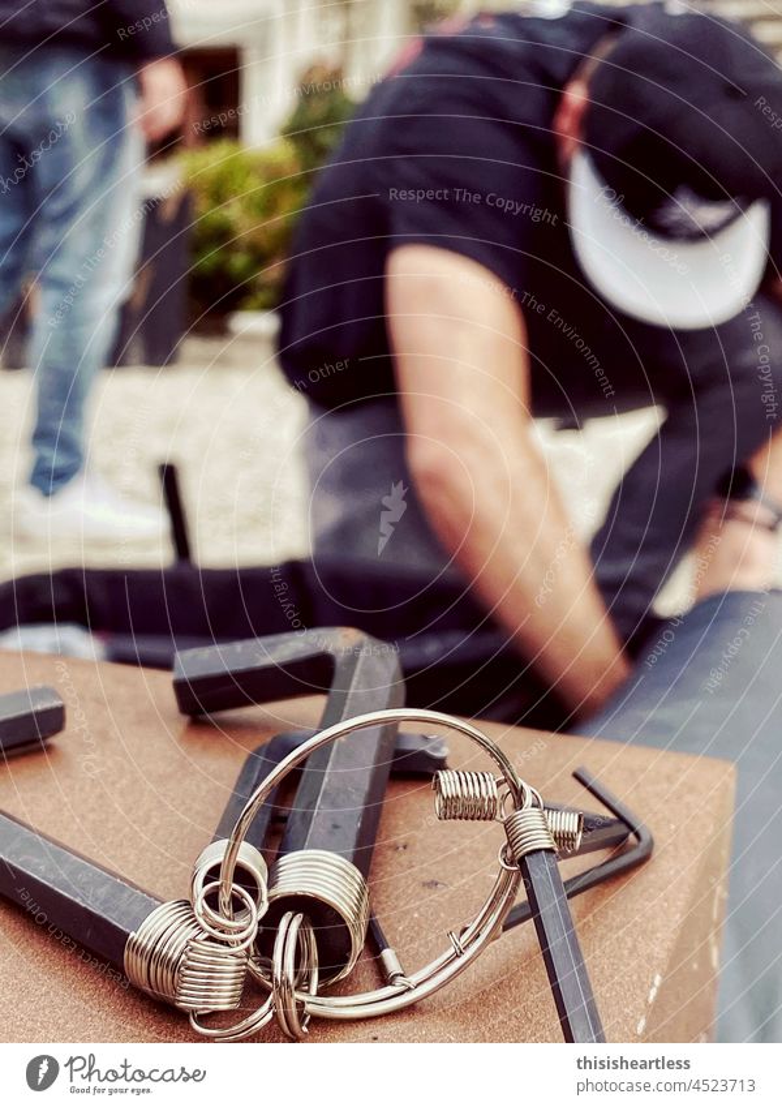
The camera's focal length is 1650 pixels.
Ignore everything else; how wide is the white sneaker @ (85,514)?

approx. 0.4 ft

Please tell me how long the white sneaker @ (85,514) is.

approx. 0.9 ft

